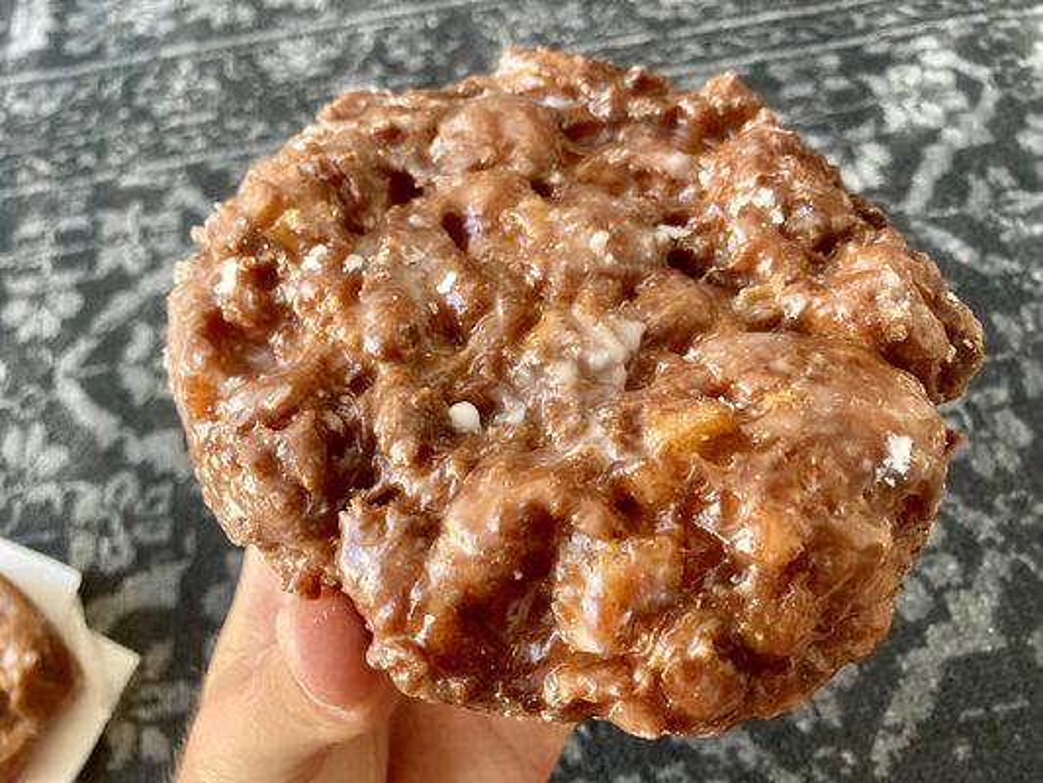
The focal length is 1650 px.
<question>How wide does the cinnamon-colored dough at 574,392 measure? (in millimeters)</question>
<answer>125 mm</answer>
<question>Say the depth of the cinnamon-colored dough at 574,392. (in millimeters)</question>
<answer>256 mm</answer>
